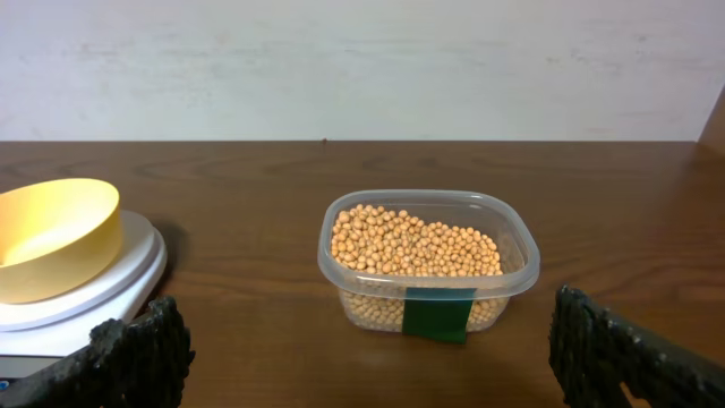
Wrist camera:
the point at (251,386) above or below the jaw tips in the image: below
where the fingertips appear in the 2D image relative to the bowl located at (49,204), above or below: below
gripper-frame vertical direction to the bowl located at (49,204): down
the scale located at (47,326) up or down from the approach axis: down
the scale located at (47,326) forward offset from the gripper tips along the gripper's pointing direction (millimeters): 131
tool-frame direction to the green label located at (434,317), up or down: down
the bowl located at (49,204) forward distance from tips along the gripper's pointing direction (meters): 0.219
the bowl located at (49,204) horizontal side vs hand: left
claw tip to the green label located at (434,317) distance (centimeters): 18.7
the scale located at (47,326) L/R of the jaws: left
